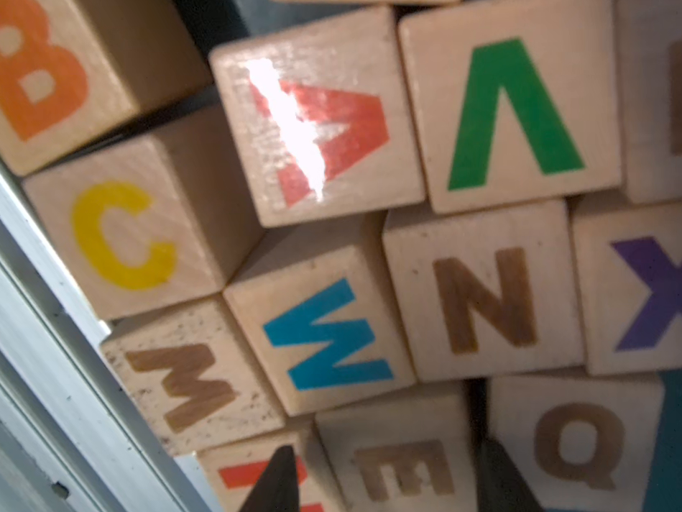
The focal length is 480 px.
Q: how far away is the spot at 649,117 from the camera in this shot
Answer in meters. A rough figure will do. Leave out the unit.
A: 0.07
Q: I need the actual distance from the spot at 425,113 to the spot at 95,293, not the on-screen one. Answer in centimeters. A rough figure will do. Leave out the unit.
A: 7
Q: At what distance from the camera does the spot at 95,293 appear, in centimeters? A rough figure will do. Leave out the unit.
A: 10
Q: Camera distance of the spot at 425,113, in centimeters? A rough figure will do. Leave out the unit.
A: 7
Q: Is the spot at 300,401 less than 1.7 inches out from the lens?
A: no
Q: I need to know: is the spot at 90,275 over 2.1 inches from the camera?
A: yes
